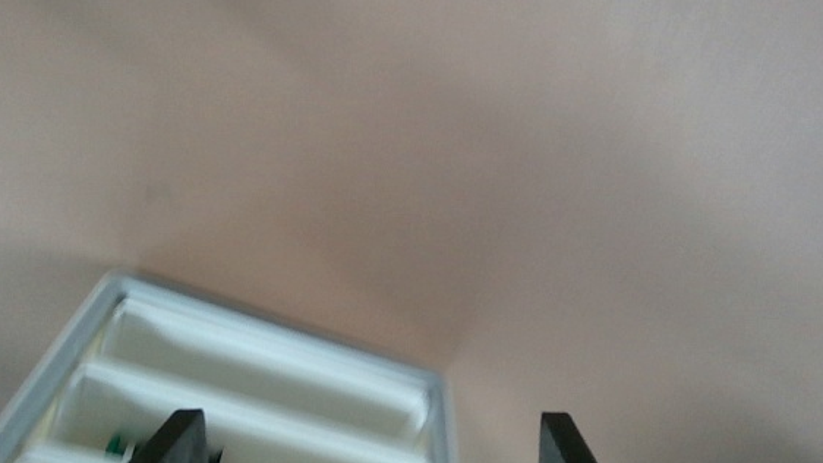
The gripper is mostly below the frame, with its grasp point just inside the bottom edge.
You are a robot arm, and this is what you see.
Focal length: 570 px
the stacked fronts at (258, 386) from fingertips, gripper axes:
left by 113mm, then down by 92mm, then forward by 292mm
